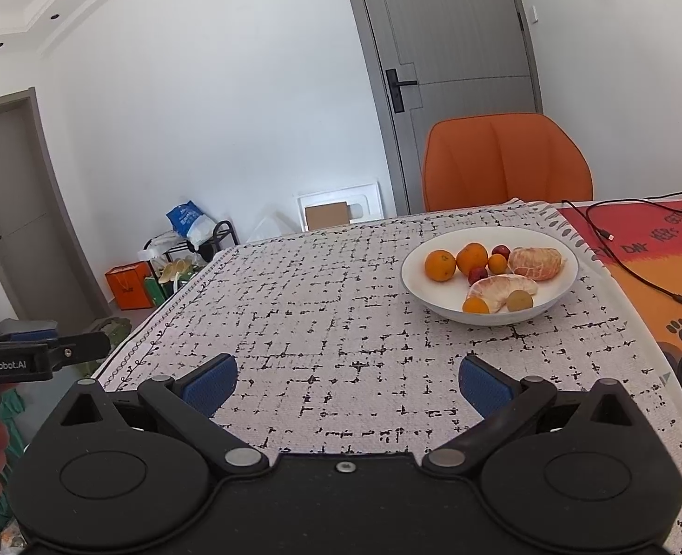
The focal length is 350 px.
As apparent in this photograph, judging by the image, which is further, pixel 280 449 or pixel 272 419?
pixel 272 419

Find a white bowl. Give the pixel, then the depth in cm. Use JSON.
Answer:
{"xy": [564, 287], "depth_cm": 29.4}

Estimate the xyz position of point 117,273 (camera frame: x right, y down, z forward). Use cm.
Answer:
(-170.9, -2.9, 226.6)

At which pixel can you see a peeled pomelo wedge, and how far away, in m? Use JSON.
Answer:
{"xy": [503, 289], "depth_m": 0.342}

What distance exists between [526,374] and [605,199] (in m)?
1.23

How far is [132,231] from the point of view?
2.24m

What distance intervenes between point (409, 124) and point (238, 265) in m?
1.38

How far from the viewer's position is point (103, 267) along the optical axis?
7.877 ft

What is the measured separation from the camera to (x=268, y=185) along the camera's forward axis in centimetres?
194.4

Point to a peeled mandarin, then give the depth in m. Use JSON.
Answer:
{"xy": [534, 263], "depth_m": 0.353}

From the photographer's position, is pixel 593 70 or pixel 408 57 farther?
pixel 408 57

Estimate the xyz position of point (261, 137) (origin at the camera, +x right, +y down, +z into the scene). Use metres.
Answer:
(-0.454, -0.788, 1.818)

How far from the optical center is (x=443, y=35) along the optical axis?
1.38 meters

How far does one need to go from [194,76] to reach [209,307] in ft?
6.02

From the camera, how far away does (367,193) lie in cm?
184.5

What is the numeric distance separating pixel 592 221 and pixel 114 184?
270.1 cm

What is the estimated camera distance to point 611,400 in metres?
0.07

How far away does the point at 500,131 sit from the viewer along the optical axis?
81.5 centimetres

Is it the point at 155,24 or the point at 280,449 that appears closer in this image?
the point at 280,449

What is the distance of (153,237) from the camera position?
2.24 meters
